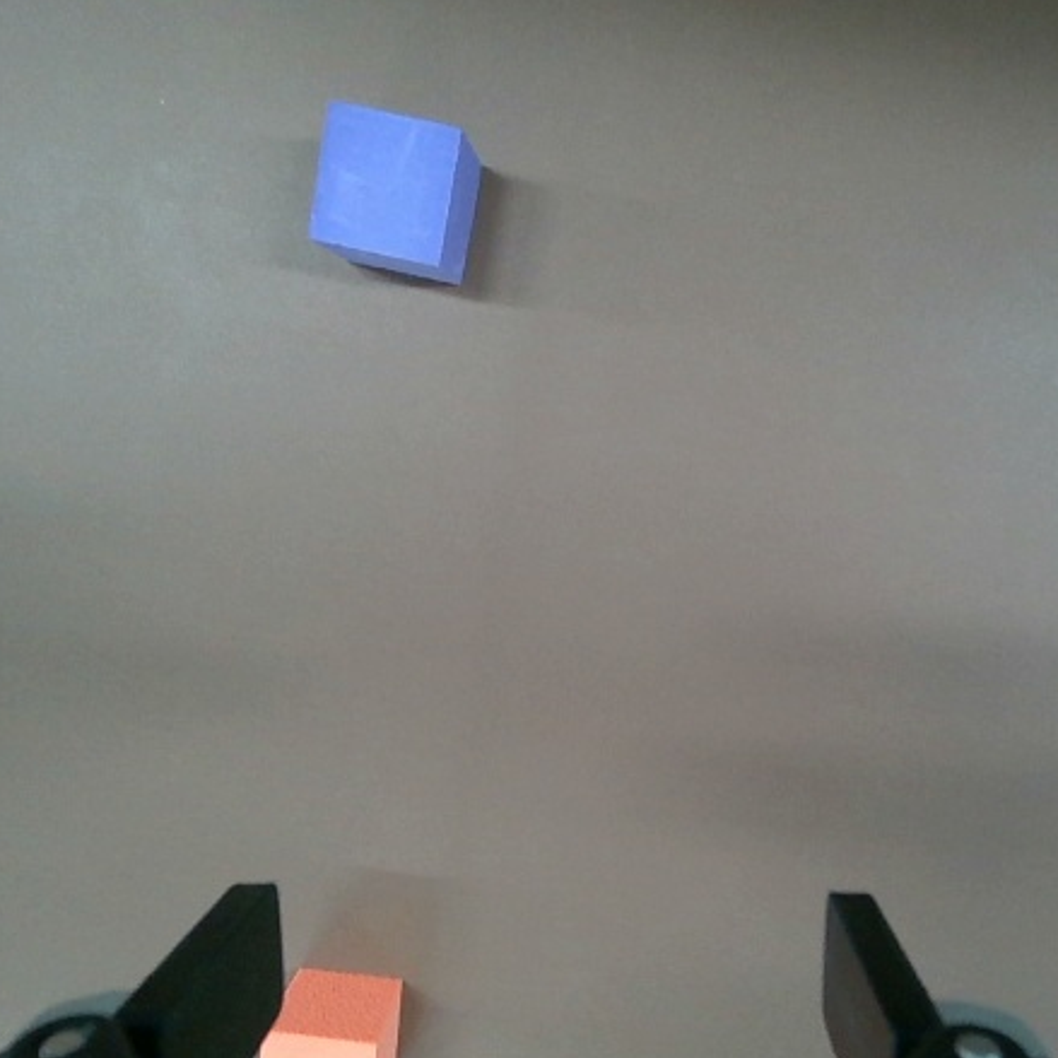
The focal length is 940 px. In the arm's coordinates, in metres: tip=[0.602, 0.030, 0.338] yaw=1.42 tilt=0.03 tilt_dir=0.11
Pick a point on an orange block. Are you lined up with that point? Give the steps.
Orange block: pixel (331, 1047)
Where the gripper would land: (592, 593)
Gap right in the image ≈ -0.137 m
Gap up in the image ≈ -0.228 m
Image right, in the arm's axes = (cos(yaw), sin(yaw)) = (cos(1.42), sin(1.42)) = (0.150, 0.989)
Image up, in the arm's axes = (-sin(yaw), cos(yaw)) = (-0.989, 0.150)
Move = gap right × image right + gap up × image up = -0.137 × (0.150, 0.989) + (-0.228) × (-0.989, 0.150) = (0.205, -0.170) m
Target = tip + move = (0.602, 0.030) + (0.205, -0.170) = (0.807, -0.140) m
Distance to move = √(0.205² + (-0.170)²) = 0.266 m
Lined up (within 0.02 m)? 0.266 ≥ 0.02, so no
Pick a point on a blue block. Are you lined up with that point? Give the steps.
Blue block: pixel (394, 203)
Where the gripper would land: (592, 593)
Gap right in the image ≈ -0.084 m
Gap up in the image ≈ 0.185 m
Image right, in the arm's axes = (cos(yaw), sin(yaw)) = (cos(1.42), sin(1.42)) = (0.150, 0.989)
Image up, in the arm's axes = (-sin(yaw), cos(yaw)) = (-0.989, 0.150)
Move = gap right × image right + gap up × image up = -0.084 × (0.150, 0.989) + 0.185 × (-0.989, 0.150) = (-0.196, -0.055) m
Target = tip + move = (0.602, 0.030) + (-0.196, -0.055) = (0.406, -0.025) m
Distance to move = √((-0.196)² + (-0.055)²) = 0.204 m
Lined up (within 0.02 m)? 0.204 ≥ 0.02, so no
